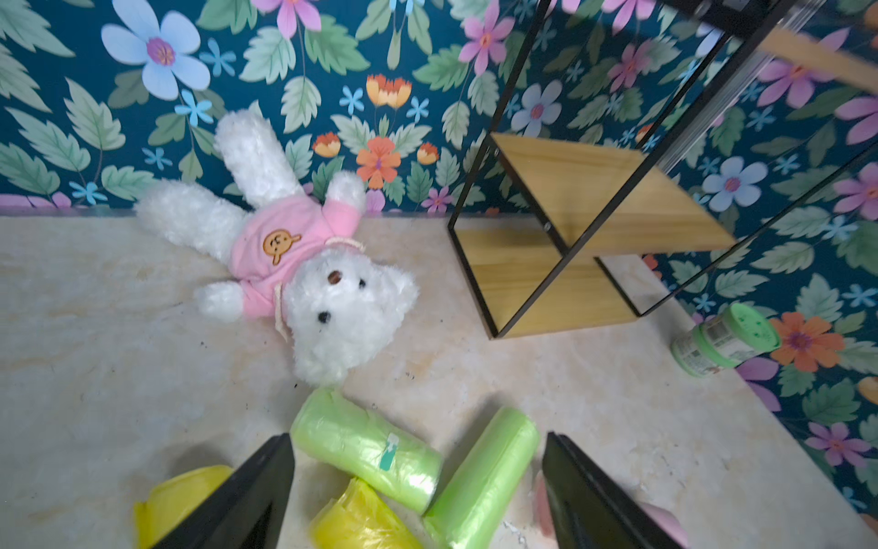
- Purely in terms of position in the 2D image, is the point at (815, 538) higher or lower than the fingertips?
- lower
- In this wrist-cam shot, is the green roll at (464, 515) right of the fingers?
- yes
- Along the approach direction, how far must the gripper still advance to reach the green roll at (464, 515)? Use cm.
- 8.5 centimeters
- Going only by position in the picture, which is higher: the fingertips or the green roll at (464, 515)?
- the fingertips
